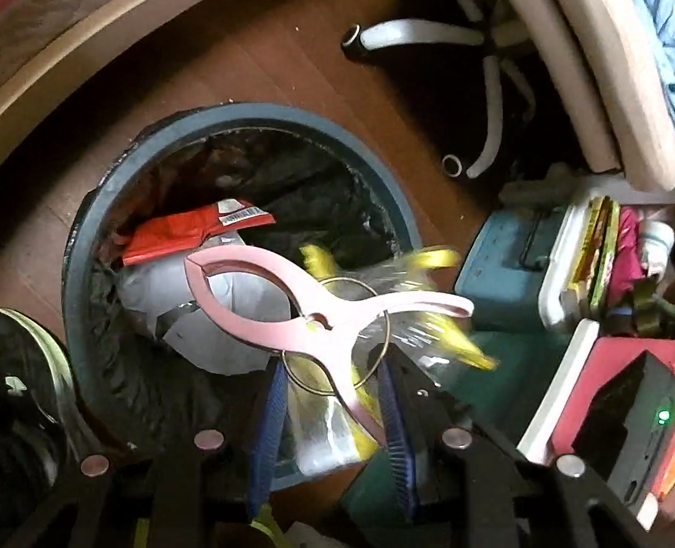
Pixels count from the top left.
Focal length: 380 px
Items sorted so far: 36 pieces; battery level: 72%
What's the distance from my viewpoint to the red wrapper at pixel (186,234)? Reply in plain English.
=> That's 316 millimeters.
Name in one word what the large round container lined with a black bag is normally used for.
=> Trash
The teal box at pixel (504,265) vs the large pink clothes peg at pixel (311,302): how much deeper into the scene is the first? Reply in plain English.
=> It's 607 millimeters deeper.
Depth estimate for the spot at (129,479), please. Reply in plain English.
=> 66 millimeters.
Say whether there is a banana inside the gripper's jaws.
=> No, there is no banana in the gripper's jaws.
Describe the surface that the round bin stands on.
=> The bin stands on a brown wooden floor.
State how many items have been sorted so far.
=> 36 pieces
